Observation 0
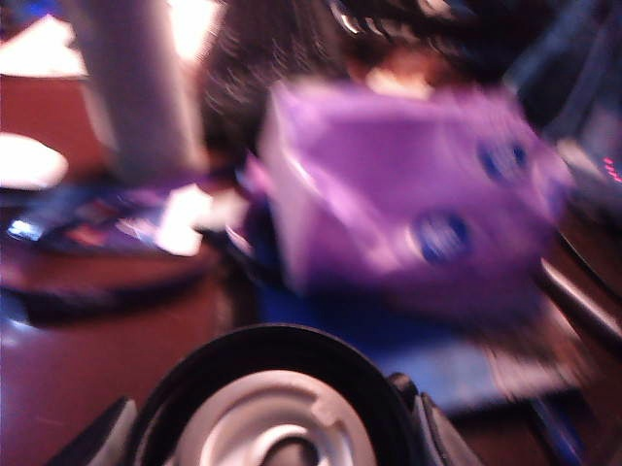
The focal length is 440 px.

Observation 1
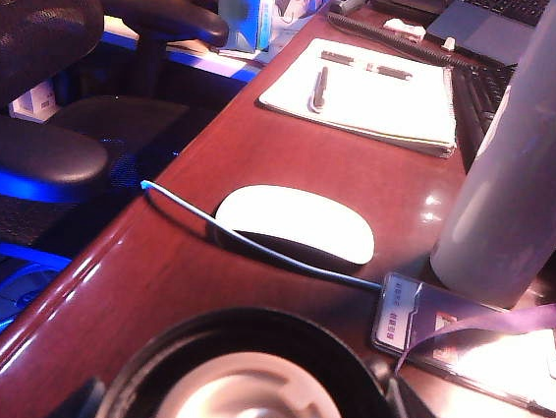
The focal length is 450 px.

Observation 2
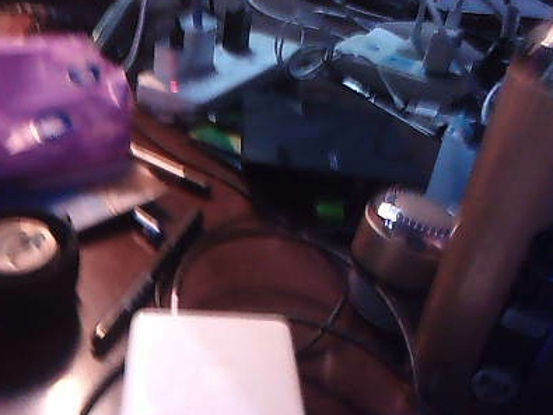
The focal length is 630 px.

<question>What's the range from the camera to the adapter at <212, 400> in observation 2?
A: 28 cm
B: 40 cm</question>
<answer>A</answer>
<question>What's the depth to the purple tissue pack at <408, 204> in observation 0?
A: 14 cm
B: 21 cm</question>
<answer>B</answer>
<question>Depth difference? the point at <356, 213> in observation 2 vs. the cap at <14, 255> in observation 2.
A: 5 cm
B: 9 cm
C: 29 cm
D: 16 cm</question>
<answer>D</answer>
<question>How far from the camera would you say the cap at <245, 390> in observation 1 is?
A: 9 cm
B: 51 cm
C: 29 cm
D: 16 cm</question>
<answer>A</answer>
